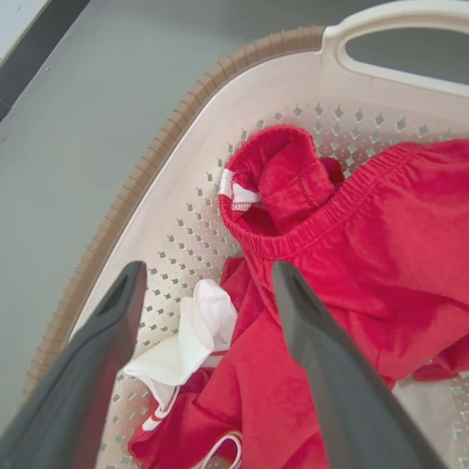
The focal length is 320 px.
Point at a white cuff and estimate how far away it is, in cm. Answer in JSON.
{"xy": [191, 338], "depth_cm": 24.1}
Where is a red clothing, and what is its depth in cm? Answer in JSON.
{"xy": [418, 247], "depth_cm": 17.8}
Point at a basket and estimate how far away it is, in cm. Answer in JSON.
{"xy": [165, 149], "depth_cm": 19.5}
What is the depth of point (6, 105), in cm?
48.7
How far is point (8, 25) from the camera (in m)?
0.443
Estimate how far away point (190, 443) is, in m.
0.229
